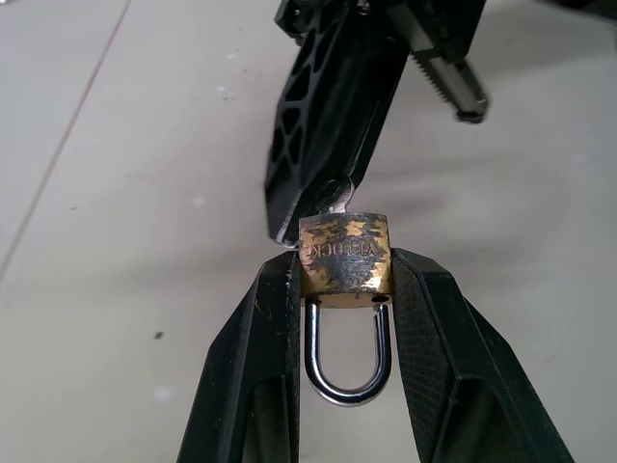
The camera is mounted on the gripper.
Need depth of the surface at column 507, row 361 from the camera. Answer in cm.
6.2 cm
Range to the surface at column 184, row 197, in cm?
19.6 cm
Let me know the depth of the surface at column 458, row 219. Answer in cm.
16.7 cm
